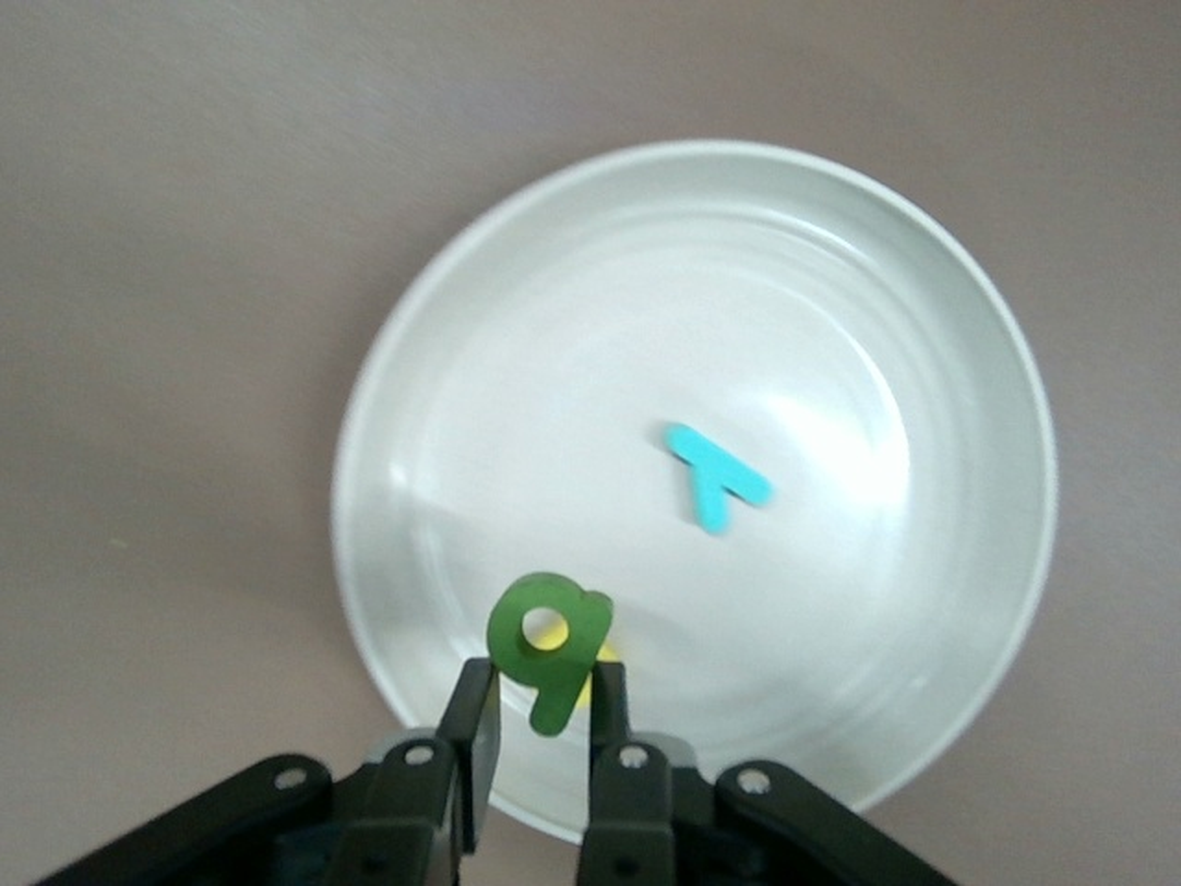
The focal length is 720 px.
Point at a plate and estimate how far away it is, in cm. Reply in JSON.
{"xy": [739, 277], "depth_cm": 20.3}
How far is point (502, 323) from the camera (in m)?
0.195
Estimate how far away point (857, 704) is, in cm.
22.0
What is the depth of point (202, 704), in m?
0.214
